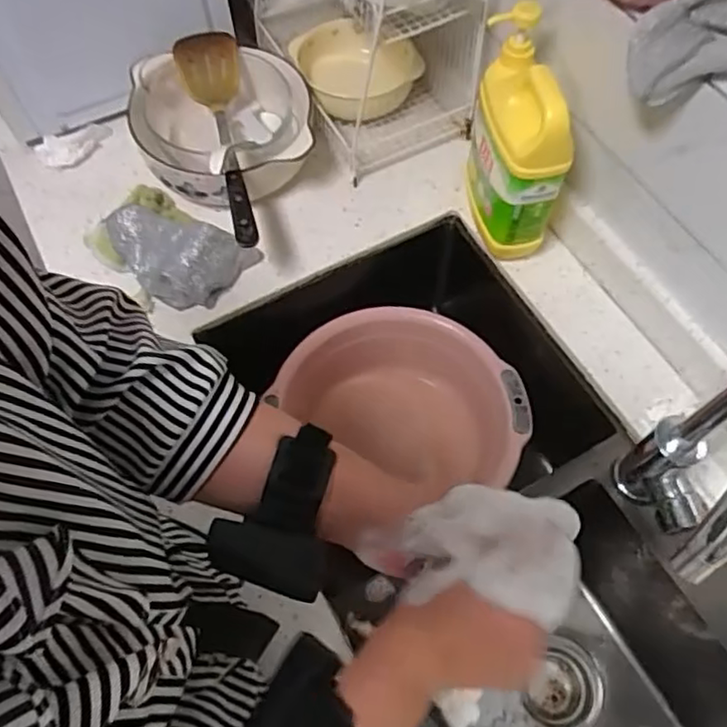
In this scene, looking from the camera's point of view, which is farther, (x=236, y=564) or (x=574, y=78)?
(x=574, y=78)

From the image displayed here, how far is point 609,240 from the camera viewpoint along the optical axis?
74.0 centimetres

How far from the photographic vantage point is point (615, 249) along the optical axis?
0.74m

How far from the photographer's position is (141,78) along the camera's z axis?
0.83m

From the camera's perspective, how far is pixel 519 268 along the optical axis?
31.46 inches

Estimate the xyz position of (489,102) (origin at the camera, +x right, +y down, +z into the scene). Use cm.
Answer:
(13.2, -27.5, 68.4)

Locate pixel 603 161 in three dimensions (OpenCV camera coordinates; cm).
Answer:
(25.8, -21.7, 69.8)

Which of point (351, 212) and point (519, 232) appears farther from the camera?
point (351, 212)

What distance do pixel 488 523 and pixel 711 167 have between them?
42.3 centimetres

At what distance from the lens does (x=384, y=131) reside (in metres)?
0.88

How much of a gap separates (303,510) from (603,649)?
0.61 meters

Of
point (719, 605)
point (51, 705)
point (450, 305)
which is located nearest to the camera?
point (51, 705)

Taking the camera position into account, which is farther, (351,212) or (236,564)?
(351,212)

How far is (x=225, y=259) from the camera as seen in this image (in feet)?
2.48

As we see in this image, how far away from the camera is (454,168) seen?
0.87 metres

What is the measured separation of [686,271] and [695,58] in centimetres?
21.2

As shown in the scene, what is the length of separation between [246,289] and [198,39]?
13.42 inches

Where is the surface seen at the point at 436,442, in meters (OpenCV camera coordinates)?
(0.103, 0.112, 0.924)

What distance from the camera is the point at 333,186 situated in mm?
858

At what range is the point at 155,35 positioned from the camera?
0.85 m

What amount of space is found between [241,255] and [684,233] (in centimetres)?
48.7

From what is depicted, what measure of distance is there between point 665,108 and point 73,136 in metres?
0.73

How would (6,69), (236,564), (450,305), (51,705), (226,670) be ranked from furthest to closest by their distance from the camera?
(450,305) > (6,69) > (226,670) > (236,564) > (51,705)
